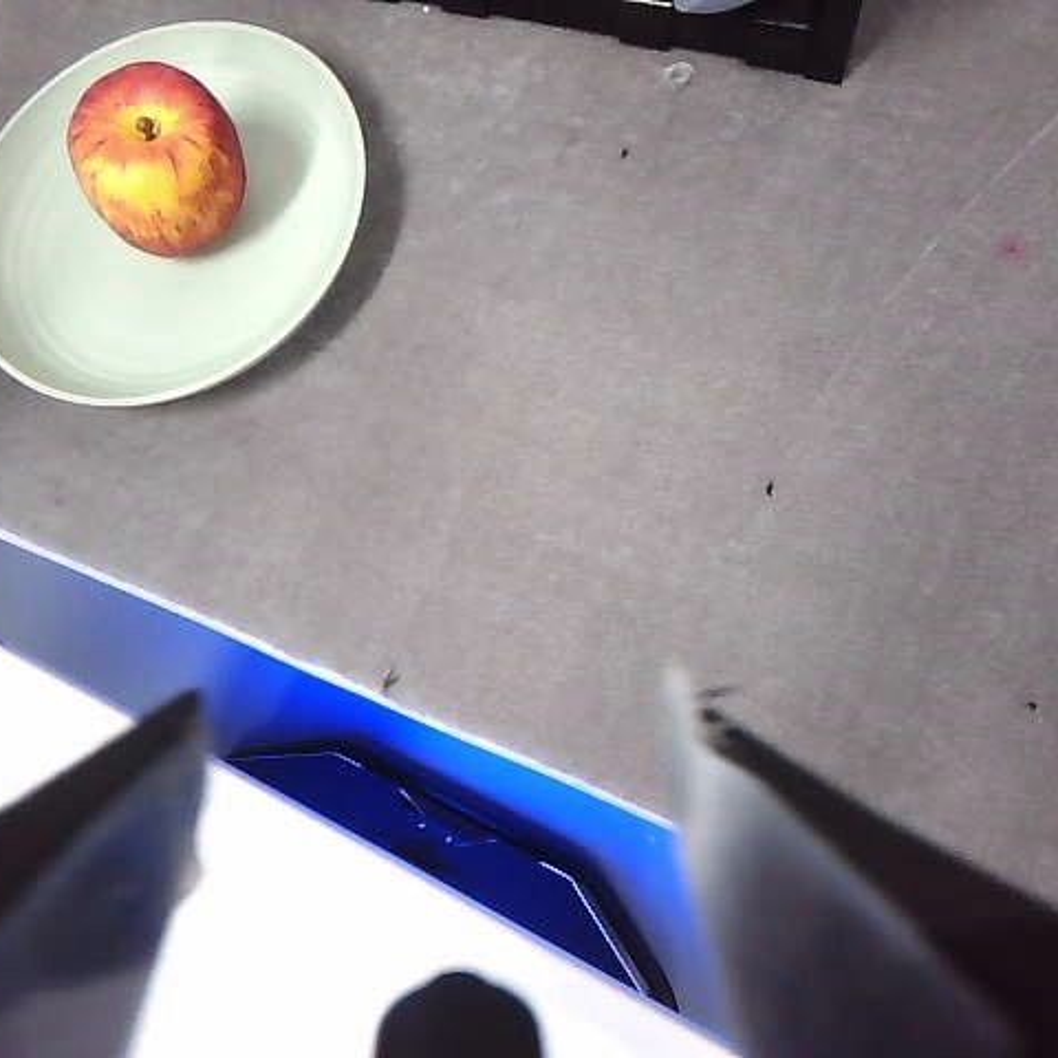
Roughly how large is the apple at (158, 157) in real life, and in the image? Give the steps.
Real size ≈ 6.8 cm
Endpoints: (101, 216), (216, 100)
Size in pixels = √((216 − 101)² + (216 − 100)²) = 163 px
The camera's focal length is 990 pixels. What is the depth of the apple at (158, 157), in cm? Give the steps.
Distance = focal length × real size / size in pixels = 990 × 6.8 / 163 = 41.3 cm
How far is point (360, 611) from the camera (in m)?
0.396
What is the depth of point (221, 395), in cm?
44.1
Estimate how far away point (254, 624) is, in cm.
40.4
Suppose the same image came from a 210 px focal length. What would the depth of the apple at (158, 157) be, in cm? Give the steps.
Distance = focal length × real size / size in pixels = 210 × 6.8 / 163 = 8.8 cm
